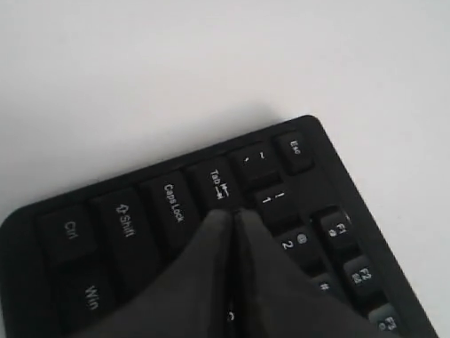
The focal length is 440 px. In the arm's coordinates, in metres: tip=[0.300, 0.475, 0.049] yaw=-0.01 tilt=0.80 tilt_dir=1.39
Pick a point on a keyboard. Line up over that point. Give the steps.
Keyboard: pixel (78, 253)
Spot straight below the gripper: (198, 290)
Error right in the image ≈ -0.046 m
Error up in the image ≈ 0.010 m
Image right, in the arm's axes = (cos(yaw), sin(yaw)) = (cos(-0.01), sin(-0.01)) = (1.000, -0.010)
Image up, in the arm's axes = (-sin(yaw), cos(yaw)) = (0.010, 1.000)
Move = error right × image right + error up × image up = -0.046 × (1.000, -0.010) + 0.010 × (0.010, 1.000) = (-0.046, 0.010) m
Target = tip + move = (0.300, 0.475) + (-0.046, 0.010) = (0.254, 0.485) m
Length of the move = √((-0.046)² + 0.010²) = 0.047 m
Already lined up (within 0.02 m)? 0.047 ≥ 0.02, so no
